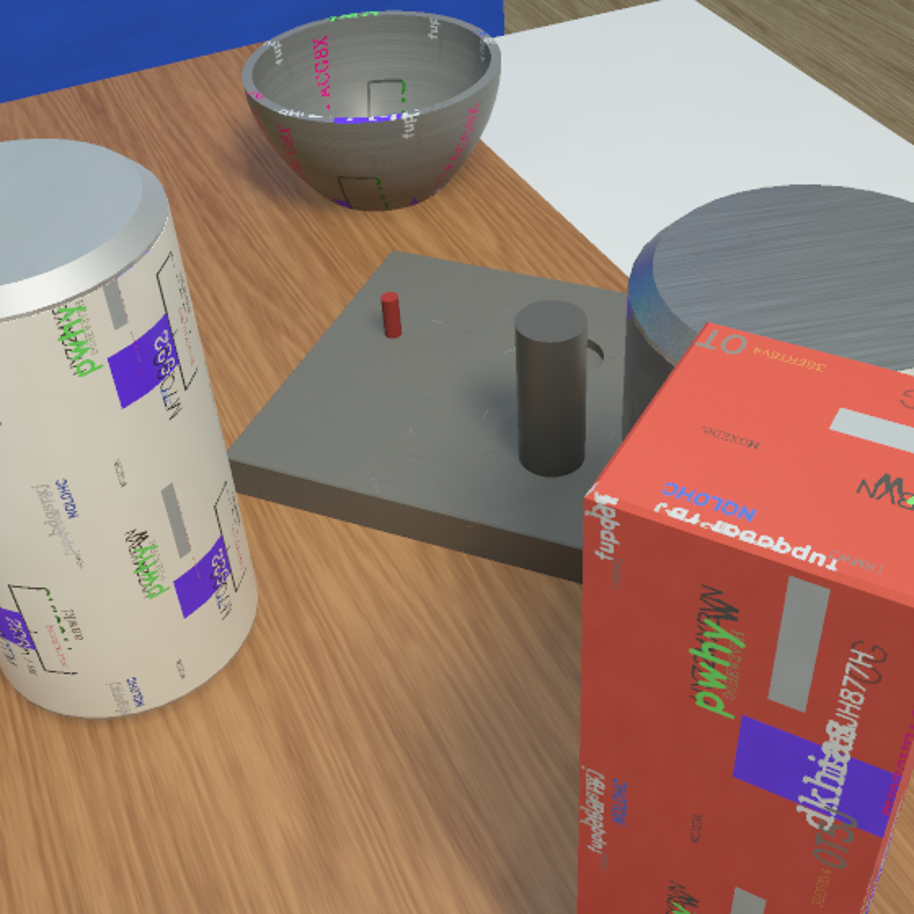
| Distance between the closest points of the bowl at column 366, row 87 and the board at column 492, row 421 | 3cm |
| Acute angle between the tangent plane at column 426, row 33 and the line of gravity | 8 degrees |
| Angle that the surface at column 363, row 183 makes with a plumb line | 29 degrees |
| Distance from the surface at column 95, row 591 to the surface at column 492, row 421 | 13cm |
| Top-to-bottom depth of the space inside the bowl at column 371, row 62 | 4cm |
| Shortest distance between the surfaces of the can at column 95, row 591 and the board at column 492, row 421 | 2cm |
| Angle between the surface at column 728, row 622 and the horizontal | 90 degrees |
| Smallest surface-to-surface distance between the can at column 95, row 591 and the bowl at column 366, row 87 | 15cm |
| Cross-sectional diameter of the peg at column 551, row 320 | 2cm |
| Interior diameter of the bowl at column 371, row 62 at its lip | 9cm |
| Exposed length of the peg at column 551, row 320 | 4cm |
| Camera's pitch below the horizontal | 41 degrees |
